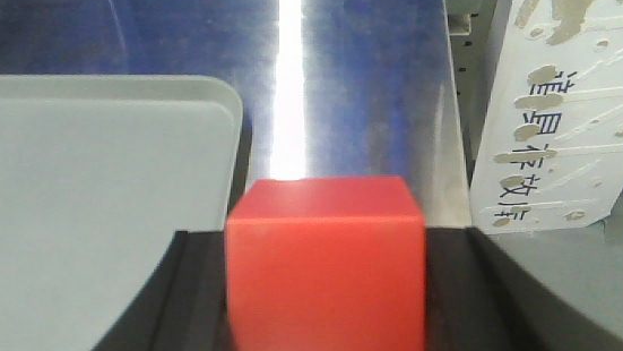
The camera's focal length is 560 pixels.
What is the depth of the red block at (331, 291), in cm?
9.4
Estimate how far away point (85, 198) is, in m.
0.334
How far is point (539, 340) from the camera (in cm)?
7.5
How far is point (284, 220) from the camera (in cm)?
9.1
